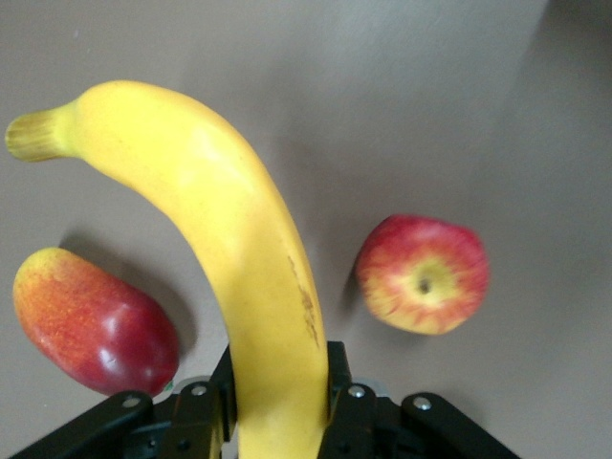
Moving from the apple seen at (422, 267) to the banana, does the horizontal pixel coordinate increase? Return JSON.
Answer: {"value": "no"}
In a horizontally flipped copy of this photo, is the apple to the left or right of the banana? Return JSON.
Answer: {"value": "left"}
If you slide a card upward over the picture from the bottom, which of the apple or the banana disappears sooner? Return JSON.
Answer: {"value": "the apple"}
